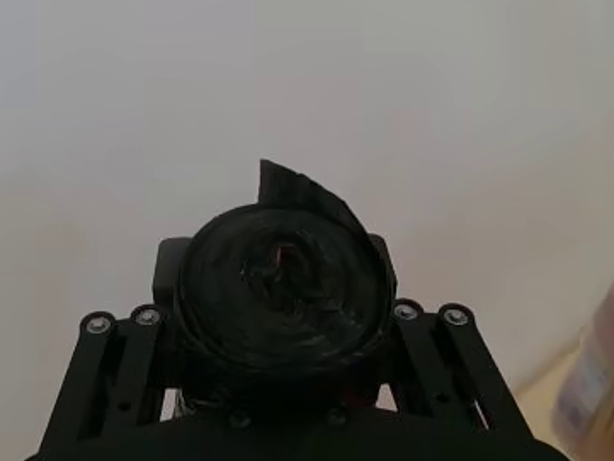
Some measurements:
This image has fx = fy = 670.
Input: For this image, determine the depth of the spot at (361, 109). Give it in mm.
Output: 353
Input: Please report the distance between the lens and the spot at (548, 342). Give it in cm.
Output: 53
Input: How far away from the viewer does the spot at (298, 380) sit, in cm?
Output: 13
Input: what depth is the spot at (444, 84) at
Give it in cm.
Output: 40
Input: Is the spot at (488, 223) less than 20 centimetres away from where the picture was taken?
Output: No
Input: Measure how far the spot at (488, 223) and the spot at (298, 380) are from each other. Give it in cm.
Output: 34
